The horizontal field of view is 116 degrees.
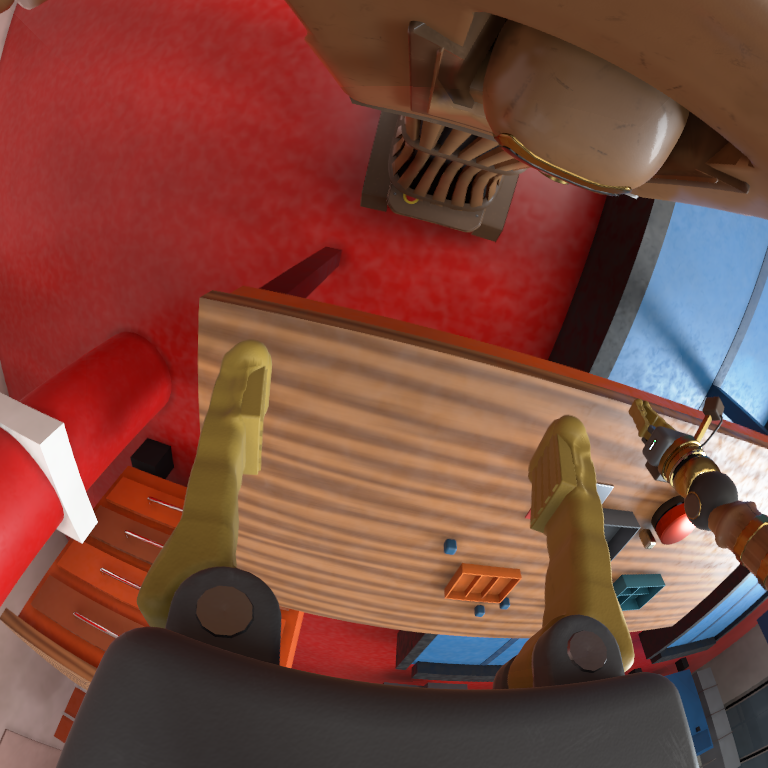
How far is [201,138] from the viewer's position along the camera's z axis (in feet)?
3.605

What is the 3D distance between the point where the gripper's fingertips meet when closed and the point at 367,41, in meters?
0.184

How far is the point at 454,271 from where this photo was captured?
1.300 meters

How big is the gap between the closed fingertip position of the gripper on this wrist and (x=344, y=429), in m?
0.499

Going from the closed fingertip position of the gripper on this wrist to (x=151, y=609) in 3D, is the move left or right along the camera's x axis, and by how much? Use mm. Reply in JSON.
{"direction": "left", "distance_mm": 48}

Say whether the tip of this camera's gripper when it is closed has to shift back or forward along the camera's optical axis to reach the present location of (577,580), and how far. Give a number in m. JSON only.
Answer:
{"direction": "back", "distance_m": 0.064}

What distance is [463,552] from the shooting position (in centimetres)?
76.0

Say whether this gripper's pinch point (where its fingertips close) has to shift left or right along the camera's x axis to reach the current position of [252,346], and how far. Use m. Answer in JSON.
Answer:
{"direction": "left", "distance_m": 0.052}

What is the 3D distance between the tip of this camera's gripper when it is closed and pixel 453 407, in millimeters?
467

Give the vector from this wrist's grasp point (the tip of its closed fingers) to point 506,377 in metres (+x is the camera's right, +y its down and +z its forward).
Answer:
(0.178, -0.020, 0.425)

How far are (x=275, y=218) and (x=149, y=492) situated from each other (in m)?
1.328

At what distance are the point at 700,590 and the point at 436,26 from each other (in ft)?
5.361

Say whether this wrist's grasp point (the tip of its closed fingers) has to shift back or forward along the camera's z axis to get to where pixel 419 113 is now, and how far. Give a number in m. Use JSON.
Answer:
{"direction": "forward", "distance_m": 0.149}

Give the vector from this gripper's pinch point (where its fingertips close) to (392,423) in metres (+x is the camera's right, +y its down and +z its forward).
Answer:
(0.004, 0.054, 0.477)

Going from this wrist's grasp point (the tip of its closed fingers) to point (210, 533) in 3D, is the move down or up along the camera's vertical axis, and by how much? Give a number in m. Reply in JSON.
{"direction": "down", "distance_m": 0.018}

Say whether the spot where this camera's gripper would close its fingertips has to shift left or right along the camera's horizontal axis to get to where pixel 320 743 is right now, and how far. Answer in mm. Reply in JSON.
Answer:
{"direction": "left", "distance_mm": 16}

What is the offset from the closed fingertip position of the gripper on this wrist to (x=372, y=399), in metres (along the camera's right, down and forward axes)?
(-0.028, 0.014, 0.459)

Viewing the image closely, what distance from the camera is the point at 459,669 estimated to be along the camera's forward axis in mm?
2285

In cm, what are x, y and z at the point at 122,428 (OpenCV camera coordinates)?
(-103.4, 17.6, 124.8)

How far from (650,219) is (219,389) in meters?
1.223
